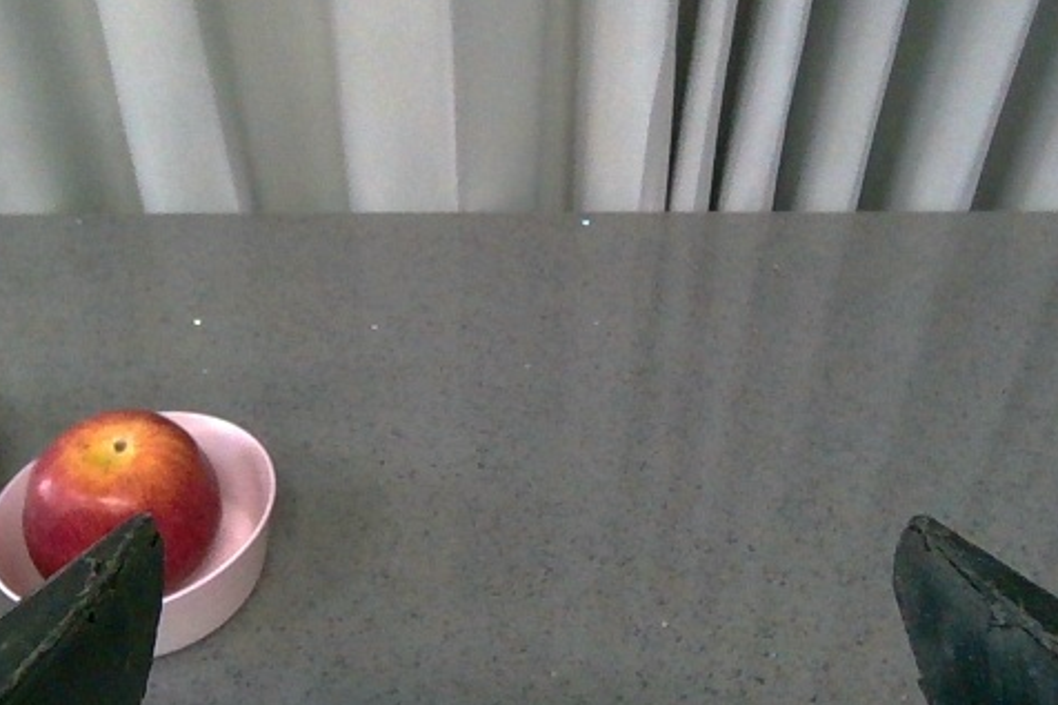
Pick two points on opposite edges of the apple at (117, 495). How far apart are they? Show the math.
True span ≈ 7.7 cm
Edge pixels: (28, 484), (222, 510)
Span in the image = √((222 - 28)² + (510 - 484)²) = 196 px
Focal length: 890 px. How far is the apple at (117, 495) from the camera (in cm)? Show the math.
Distance = focal length × true span / span in the image = 890 × 7.7 / 196 = 35.0 cm
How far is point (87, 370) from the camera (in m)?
0.545
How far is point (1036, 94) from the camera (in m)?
0.670
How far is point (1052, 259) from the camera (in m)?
0.667
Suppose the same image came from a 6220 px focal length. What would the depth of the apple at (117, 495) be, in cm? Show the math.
Distance = focal length × true span / span in the image = 6220 × 7.7 / 196 = 244.4 cm
